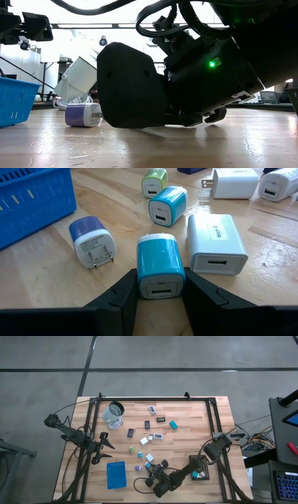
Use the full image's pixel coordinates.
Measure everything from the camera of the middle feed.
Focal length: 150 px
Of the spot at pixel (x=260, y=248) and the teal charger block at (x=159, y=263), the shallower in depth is the teal charger block at (x=159, y=263).
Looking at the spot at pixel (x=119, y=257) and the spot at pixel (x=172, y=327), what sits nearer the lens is the spot at pixel (x=172, y=327).
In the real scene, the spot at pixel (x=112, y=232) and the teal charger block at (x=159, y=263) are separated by 0.091 metres, point to point.
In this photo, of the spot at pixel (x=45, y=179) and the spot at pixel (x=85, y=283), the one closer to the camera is the spot at pixel (x=85, y=283).
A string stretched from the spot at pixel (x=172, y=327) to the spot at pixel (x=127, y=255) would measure 0.071 metres.
